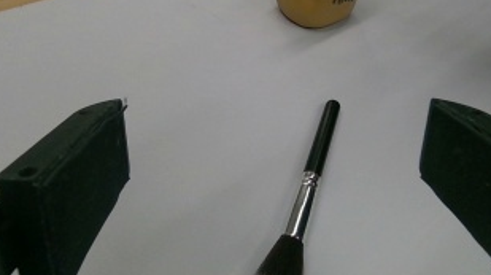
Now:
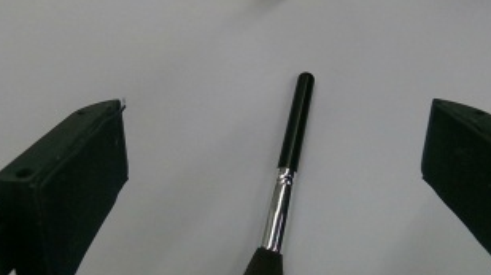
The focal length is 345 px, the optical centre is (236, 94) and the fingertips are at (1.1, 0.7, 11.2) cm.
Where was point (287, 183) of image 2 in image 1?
[313, 185]
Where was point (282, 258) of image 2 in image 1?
[303, 248]
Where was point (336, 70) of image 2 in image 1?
[359, 102]
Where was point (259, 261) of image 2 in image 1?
[282, 246]
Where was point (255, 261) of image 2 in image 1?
[278, 246]
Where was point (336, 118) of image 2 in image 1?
[358, 140]
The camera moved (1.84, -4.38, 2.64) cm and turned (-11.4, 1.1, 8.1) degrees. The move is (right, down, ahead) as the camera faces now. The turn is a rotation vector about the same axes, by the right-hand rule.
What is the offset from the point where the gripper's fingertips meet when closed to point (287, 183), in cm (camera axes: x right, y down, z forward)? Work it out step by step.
Same point in image 1: (313, 185)
Lens distortion: small
Without the rotation = (313, 185) rotated by (11.4, -1.1, -8.1) degrees = (311, 104)
Shift in y = 104 − 183 = -79 px
Pixels from centre = 104 − 94 = 10 px
Depth = (focal length × move down − pixels from centre × move ahead) / shift = (345 × (-4.38) − 10 × 2.64) / (-79) = (-1511.1 − 26.4) / (-79) = -1537.5 / (-79) = 19.5 cm
Right of the camera = (x − centre x) × depth / focal length = (287 − 236) × 19.5 / 345 = 2.9 cm
Down from the camera = (y − centre y) × depth / focal length = (183 − 94) × 19.5 / 345 = 5.0 cm
Offset = (right, down, depth) − fingertips = (2.9, 5.0, 19.5) − (1.1, 0.7, 11.2) = (1.8, 4.3, 8.3) cm
Between the fingers? no
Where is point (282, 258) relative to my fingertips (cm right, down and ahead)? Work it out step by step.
Same point in image 1: (303, 248)
Lens distortion: small
Without the rotation = (303, 248) rotated by (11.4, -1.1, -8.1) degrees = (307, 162)
Shift in y = 162 − 258 = -96 px
Pixels from centre = 162 − 94 = 68 px
Depth = (focal length × move down − pixels from centre × move ahead) / shift = (345 × (-4.38) − 68 × 2.64) / (-96) = (-1511.1 − 179.52) / (-96) = -1690.62 / (-96) = 17.6 cm
Right of the camera = (x − centre x) × depth / focal length = (282 − 236) × 17.6 / 345 = 2.3 cm
Down from the camera = (y − centre y) × depth / focal length = (258 − 94) × 17.6 / 345 = 8.4 cm
Offset = (right, down, depth) − fingertips = (2.3, 8.4, 17.6) − (1.1, 0.7, 11.2) = (1.2, 7.7, 6.4) cm
Between the fingers? no
